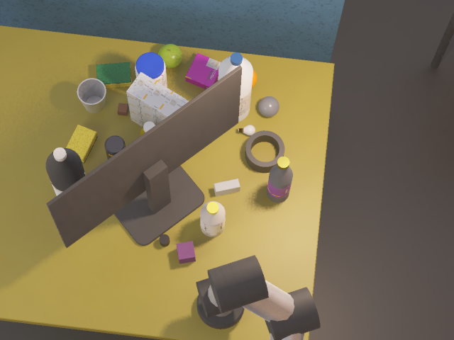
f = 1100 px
What's the camera's distance to the cube at column 123, row 109 in feet? Format: JSON Answer: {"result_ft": 9.7}
Tell me the width of the sponge at column 114, row 74 in the real world. Answer in feet. Format: JSON Answer: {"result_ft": 0.3}
